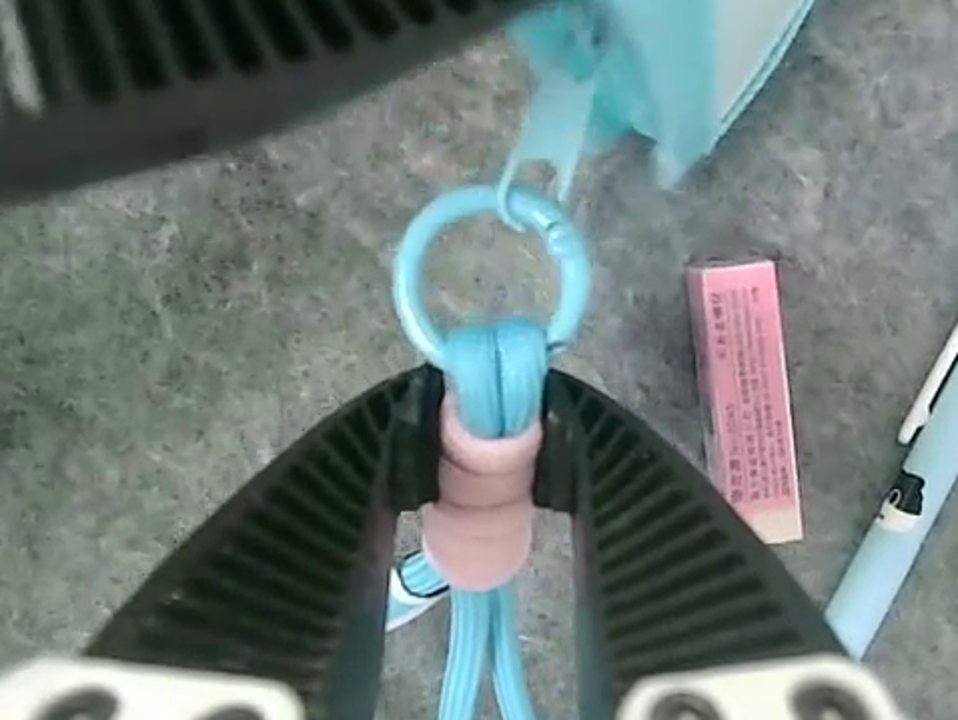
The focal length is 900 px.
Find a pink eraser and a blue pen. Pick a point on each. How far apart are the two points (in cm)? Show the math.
Pink eraser: pixel (744, 396), depth ≈ 18.6 cm
Blue pen: pixel (952, 436), depth ≈ 20.0 cm
Difference in the image plane ≈ 5.0 cm
Depth difference = 20.0 − 18.6 = 1.4 cm
Total distance = √(difference in the image plane² + depth difference²) = √(5.0² + 1.4²) = 5.2 cm
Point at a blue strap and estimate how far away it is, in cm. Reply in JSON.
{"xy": [488, 366], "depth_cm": 12.5}
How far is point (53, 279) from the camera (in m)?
0.191
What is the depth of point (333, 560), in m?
0.094
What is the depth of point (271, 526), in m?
0.096
